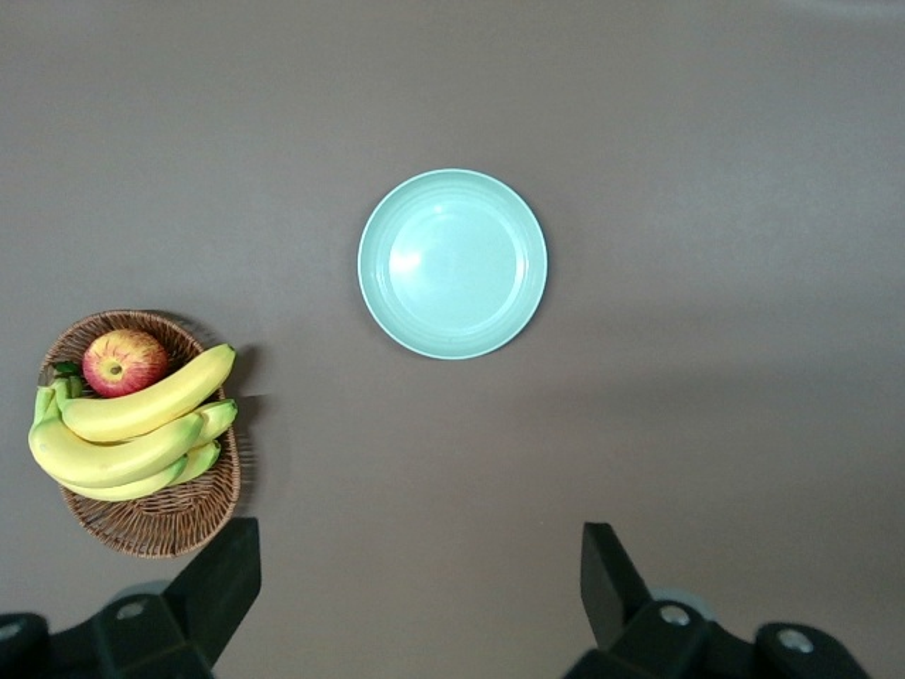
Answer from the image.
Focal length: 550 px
Prompt: the pale mint plate seen at 453,263 how wide
Give it in cm.
Response: roughly 20.1 cm

Prompt: What is the Euclidean distance between the red-yellow apple seen at 125,361 and the pale mint plate seen at 453,263? Give it in cm.
Response: roughly 34.8 cm

